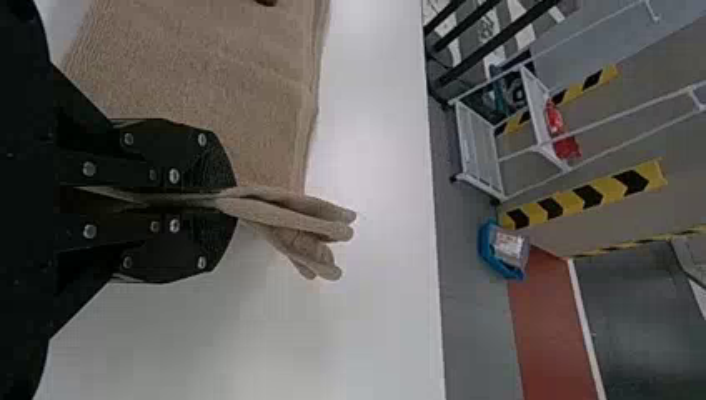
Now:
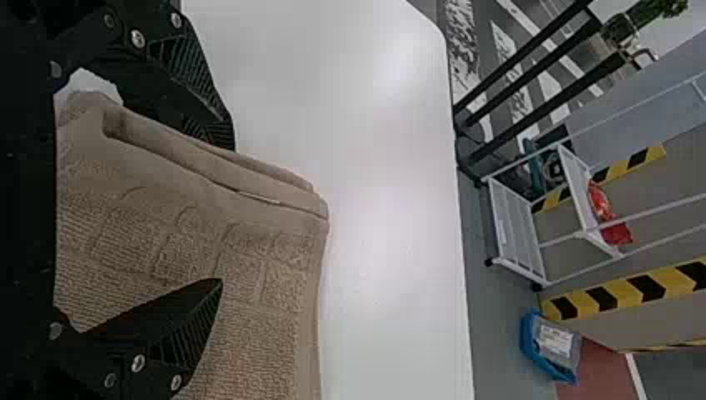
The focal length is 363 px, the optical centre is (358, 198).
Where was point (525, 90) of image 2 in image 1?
[493, 13]
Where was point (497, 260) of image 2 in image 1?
[460, 176]
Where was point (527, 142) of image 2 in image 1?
[493, 68]
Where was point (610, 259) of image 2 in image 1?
[559, 172]
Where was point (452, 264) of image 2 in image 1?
[418, 108]
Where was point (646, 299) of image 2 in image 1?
[587, 206]
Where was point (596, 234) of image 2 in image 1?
[549, 147]
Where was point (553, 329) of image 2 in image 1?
[507, 235]
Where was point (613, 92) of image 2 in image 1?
[575, 16]
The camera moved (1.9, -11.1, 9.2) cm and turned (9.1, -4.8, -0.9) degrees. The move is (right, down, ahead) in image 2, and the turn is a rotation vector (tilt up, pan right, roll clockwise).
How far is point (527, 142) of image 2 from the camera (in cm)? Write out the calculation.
Match in image 1: (493, 68)
Lens distortion: small
Corrected for the turn = (493, 68) rotated by (-9.1, 4.8, 0.9) degrees = (524, 129)
Shift in y = 129 − 142 = -13 px
Pixels from centre = 129 − 198 = -69 px
Depth = (focal length × move down − pixels from centre × move ahead) ÷ shift = (363 × (-11.1) − (-69) × 9.2) ÷ (-13) = (-4029.3 − (-634.8)) ÷ (-13) = -3394.5 ÷ (-13) = 261.1 cm
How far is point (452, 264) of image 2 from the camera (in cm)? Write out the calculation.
Match in image 1: (418, 108)
Lens distortion: small
Corrected for the turn = (418, 108) rotated by (-9.1, 4.8, 0.9) degrees = (449, 168)
Shift in y = 168 − 264 = -96 px
Pixels from centre = 168 − 198 = -30 px
Depth = (focal length × move down − pixels from centre × move ahead) ÷ shift = (363 × (-11.1) − (-30) × 9.2) ÷ (-96) = (-4029.3 − (-276)) ÷ (-96) = -3753.3 ÷ (-96) = 39.1 cm
